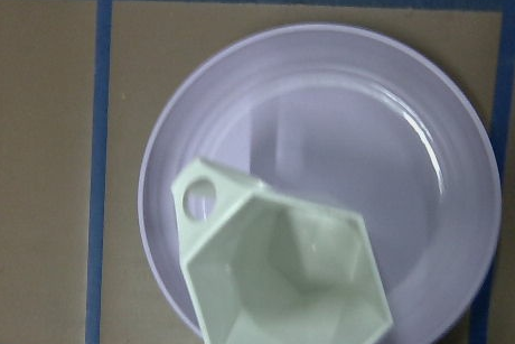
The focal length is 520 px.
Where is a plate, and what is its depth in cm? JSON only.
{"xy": [334, 112], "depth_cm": 29.6}
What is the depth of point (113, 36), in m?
0.316
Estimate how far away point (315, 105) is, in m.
0.297
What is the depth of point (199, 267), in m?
0.223
